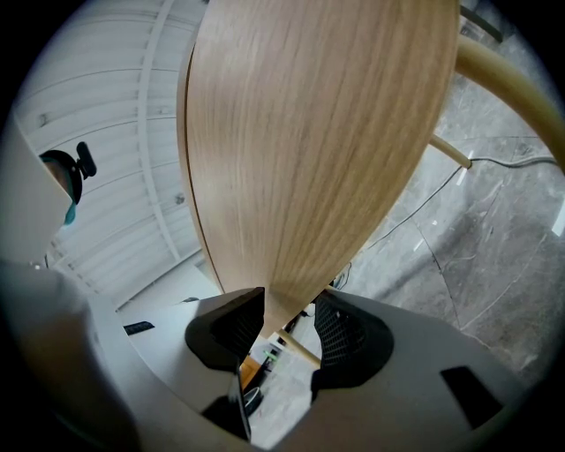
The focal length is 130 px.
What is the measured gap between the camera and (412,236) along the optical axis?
453 mm

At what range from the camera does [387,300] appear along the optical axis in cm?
41.9

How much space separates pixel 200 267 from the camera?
2704 mm

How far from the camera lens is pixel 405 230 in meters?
0.507

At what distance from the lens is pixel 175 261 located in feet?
7.752

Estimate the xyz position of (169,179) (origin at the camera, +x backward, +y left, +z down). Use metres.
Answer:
(-1.780, 2.040, -0.779)

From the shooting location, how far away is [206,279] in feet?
8.121

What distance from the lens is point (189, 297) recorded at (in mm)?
2072

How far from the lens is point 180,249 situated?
8.364 ft

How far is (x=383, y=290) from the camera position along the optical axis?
0.478 metres

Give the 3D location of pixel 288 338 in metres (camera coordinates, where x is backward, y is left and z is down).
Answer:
(-0.477, 0.002, 0.495)
